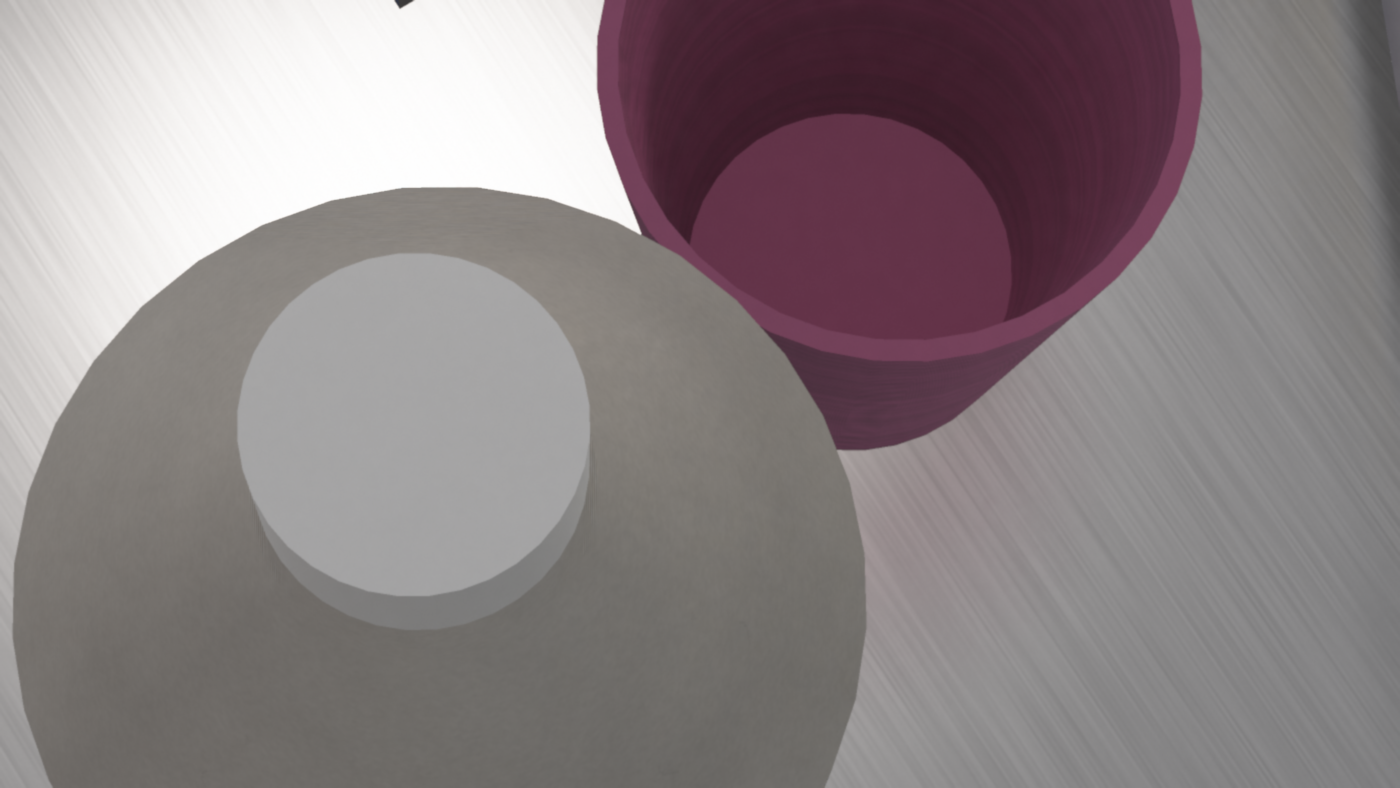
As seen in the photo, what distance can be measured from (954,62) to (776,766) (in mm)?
255

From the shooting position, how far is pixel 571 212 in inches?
17.48

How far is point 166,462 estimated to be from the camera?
0.404 meters

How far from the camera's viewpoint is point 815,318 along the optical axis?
68.1 cm

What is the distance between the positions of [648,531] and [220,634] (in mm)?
41

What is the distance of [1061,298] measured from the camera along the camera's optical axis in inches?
22.57

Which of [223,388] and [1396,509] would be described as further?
[1396,509]

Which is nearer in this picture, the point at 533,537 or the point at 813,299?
the point at 533,537

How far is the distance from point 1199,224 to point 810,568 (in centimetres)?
27.8

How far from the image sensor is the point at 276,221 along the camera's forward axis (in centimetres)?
44.4

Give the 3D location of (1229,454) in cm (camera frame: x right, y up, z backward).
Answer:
(8.5, -1.0, -68.2)

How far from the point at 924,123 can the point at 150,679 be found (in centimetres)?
30.1

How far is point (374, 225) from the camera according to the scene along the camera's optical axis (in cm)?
43.0

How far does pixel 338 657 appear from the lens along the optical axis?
38.4 centimetres

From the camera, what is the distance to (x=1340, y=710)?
0.673 meters

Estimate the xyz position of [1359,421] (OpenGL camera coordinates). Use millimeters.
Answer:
(106, -4, -684)

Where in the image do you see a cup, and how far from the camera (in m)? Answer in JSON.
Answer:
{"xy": [901, 175], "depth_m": 0.687}

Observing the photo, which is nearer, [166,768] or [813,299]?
[166,768]
